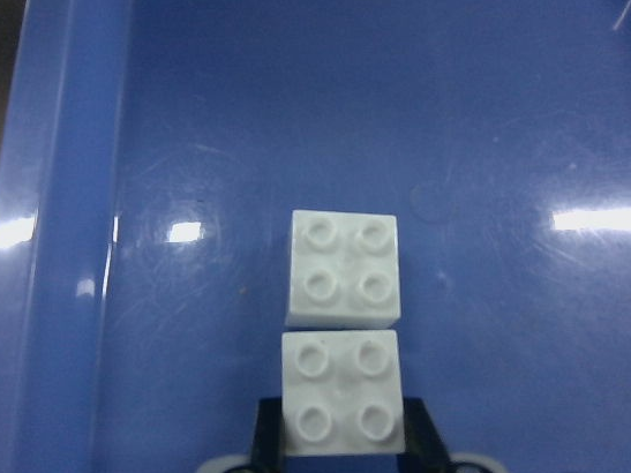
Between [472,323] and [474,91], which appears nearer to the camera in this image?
[472,323]

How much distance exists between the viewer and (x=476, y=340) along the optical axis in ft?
0.567

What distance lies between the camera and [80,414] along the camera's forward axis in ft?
0.490

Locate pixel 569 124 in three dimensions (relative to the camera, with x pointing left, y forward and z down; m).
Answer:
(-0.098, 0.208, -0.044)

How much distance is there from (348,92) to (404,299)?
8.1cm

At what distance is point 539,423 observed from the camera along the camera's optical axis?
16.5 cm

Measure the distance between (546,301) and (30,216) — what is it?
0.162 metres

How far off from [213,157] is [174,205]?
0.074 feet

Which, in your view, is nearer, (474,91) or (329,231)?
(329,231)

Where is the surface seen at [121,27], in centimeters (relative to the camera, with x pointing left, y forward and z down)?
(7.3, 20.0, -7.9)

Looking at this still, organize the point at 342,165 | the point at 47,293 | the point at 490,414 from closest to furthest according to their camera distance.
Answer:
the point at 47,293, the point at 490,414, the point at 342,165

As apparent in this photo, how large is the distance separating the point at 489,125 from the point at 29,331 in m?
0.169

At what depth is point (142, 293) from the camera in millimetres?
167

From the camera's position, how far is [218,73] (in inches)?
7.85

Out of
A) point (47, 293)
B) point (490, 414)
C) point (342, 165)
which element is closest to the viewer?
point (47, 293)

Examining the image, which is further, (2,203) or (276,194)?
(276,194)

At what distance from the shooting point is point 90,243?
0.543 feet

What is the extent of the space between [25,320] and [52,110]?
0.207ft

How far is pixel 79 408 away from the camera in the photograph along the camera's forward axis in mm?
149

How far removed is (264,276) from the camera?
0.173 m

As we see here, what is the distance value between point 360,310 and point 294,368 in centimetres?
2.5

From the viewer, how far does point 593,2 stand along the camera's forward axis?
232 millimetres

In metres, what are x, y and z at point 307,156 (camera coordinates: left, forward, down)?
(0.003, 0.191, -0.029)
